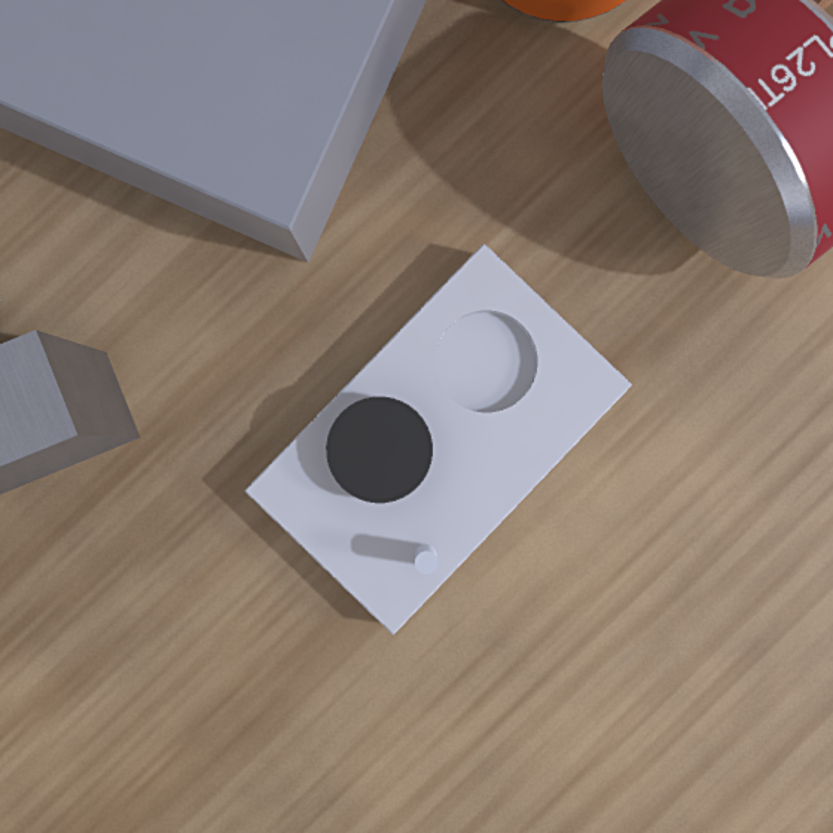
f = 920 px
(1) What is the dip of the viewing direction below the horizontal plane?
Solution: roughly 88 deg
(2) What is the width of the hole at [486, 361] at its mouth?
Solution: roughly 3 centimeters
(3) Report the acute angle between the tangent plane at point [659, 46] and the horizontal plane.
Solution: roughly 60 deg
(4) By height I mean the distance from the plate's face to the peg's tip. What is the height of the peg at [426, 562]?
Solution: roughly 2 centimeters
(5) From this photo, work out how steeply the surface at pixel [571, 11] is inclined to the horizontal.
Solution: roughly 90 deg
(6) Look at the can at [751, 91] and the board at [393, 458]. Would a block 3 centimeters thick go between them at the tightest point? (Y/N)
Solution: Y
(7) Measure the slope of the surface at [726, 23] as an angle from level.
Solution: roughly 31 deg
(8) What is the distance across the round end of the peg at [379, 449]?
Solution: roughly 3 centimeters
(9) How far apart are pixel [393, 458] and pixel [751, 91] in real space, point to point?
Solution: roughly 14 centimeters
